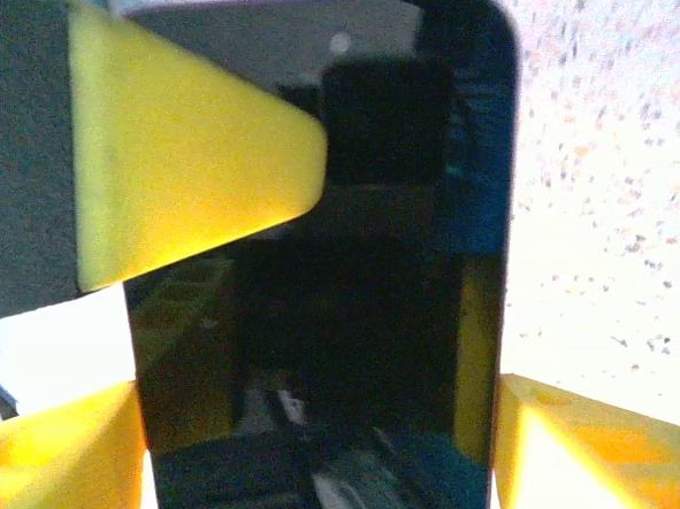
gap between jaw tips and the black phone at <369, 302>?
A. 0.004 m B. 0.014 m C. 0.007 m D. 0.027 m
D
